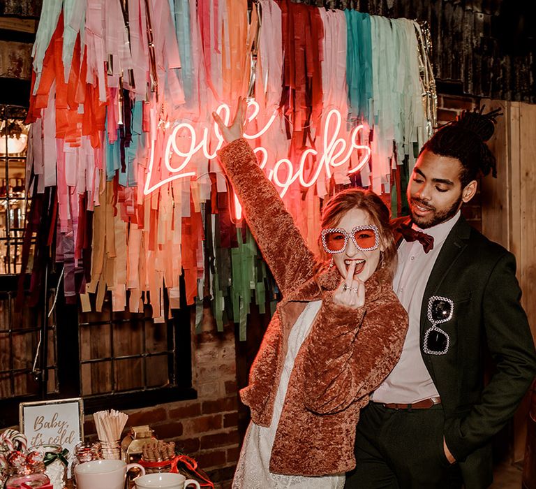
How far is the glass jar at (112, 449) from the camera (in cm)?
214.6
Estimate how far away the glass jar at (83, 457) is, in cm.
202.9
